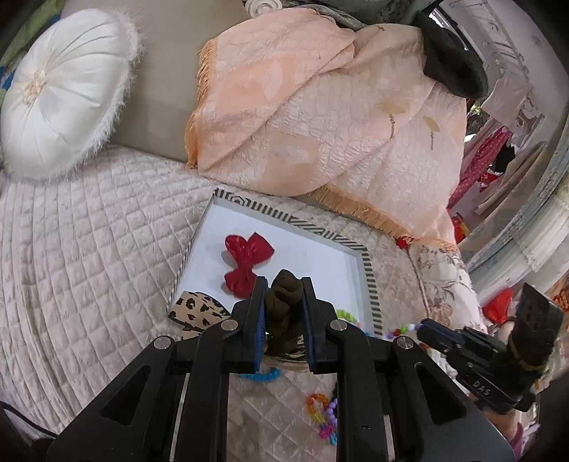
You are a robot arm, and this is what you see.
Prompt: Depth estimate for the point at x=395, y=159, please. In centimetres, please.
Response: Approximately 44.1 centimetres.

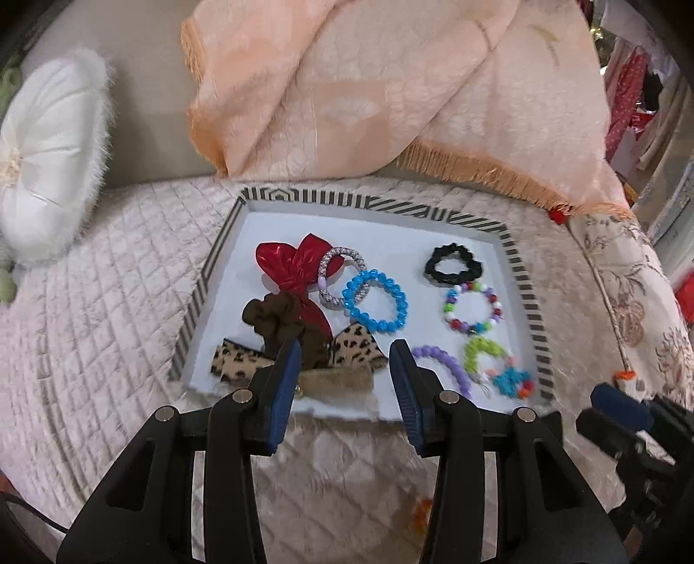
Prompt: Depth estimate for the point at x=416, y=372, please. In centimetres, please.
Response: Approximately 9.1 centimetres.

